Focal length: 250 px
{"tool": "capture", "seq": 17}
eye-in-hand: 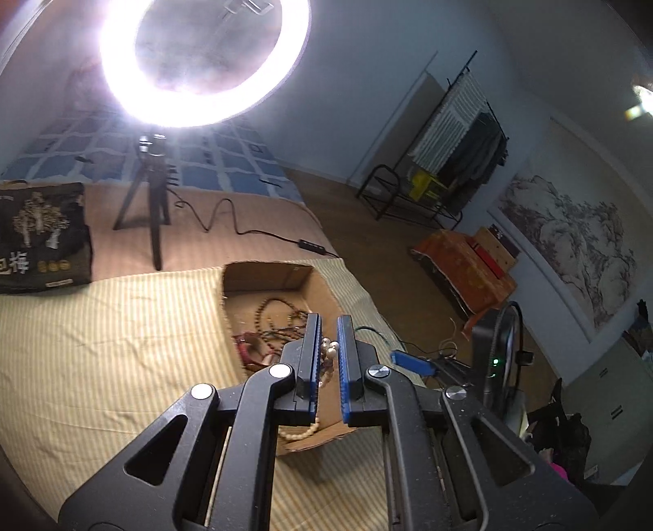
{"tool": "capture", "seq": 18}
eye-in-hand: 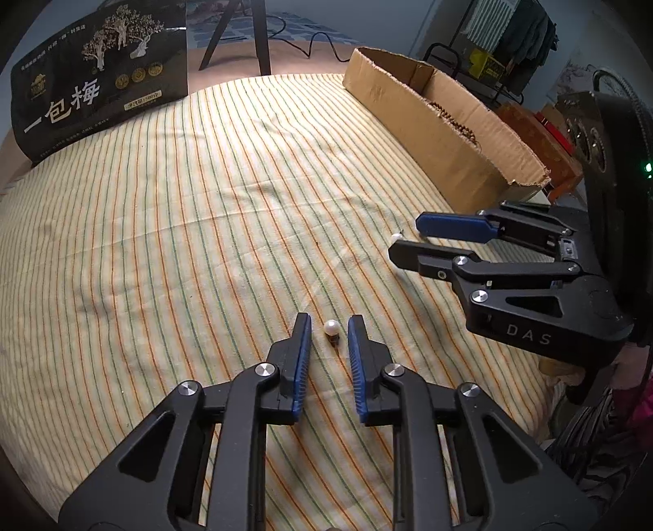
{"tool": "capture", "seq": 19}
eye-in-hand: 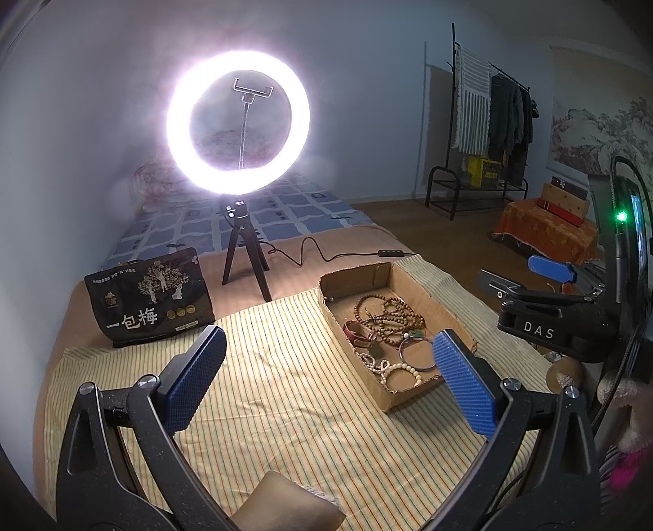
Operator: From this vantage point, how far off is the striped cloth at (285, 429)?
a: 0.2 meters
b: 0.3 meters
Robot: b
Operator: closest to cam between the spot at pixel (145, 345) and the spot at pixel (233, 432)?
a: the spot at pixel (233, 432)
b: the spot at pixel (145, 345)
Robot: a
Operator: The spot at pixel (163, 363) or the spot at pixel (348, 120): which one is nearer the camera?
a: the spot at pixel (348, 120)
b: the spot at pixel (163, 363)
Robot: b
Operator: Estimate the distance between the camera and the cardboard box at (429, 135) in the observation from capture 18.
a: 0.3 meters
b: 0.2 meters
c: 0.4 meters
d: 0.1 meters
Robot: b
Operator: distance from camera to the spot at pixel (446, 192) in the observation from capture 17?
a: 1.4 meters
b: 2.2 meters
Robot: b
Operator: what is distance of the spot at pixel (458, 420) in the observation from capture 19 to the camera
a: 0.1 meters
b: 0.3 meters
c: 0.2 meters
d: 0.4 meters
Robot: b
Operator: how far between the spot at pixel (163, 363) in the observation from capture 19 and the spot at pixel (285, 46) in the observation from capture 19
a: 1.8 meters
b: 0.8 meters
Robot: a
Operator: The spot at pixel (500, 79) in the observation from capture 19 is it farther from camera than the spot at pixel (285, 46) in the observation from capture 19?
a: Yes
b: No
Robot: a
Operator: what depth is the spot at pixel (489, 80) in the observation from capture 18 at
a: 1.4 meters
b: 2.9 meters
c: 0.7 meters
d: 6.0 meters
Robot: a
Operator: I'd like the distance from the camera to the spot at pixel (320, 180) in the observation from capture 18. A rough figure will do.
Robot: 0.2 meters.
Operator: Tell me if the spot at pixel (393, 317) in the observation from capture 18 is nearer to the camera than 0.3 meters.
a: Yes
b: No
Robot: a
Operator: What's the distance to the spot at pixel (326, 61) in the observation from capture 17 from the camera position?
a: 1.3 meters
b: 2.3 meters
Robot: a
